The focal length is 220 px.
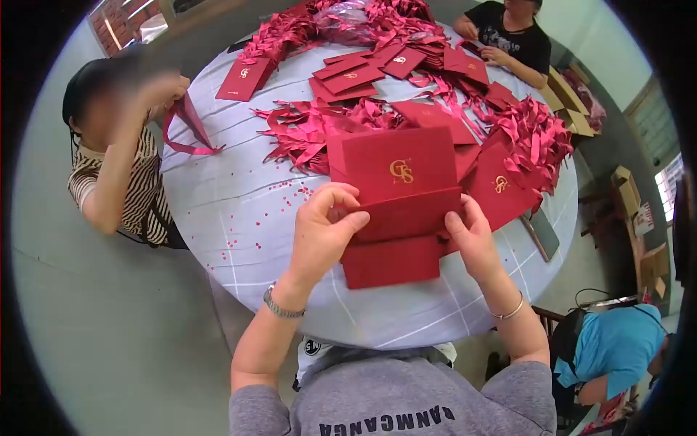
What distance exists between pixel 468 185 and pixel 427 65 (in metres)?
0.39

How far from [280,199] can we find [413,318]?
0.992ft

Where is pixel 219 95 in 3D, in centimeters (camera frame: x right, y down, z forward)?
(-38.1, -38.4, 46.9)

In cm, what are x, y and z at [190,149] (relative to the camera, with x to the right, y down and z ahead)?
(-39.2, -19.3, 41.0)

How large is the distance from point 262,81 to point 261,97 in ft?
0.19

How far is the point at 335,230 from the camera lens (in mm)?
238

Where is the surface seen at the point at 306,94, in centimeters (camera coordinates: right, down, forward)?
(-11.2, -33.0, 46.3)

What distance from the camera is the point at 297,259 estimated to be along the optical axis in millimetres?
236

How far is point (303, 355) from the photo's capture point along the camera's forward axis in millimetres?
449

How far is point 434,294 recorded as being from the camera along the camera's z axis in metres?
0.34

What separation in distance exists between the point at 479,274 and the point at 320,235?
0.21 m

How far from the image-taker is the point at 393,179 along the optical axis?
27.1 centimetres

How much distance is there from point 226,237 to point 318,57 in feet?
1.87

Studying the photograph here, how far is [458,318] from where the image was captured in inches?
12.67

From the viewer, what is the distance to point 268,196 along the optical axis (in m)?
0.38

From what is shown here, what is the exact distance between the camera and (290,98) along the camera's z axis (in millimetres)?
457

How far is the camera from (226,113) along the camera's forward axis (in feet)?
1.46

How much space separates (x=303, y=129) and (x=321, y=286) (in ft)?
1.03
